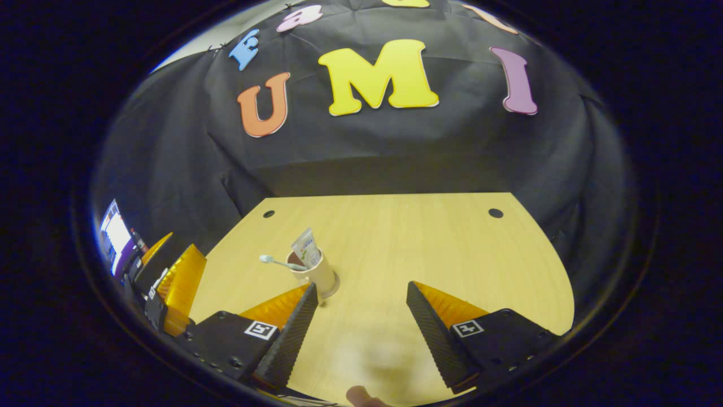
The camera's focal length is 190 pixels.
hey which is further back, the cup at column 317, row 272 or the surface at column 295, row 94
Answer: surface at column 295, row 94
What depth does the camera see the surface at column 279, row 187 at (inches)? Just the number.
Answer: 28.4
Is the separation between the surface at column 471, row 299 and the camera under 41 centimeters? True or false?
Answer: True.
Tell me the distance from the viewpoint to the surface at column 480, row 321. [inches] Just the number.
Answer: 2.5
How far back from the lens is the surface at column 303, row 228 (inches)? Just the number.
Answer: 21.5
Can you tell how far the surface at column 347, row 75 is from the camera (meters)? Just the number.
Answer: 0.429
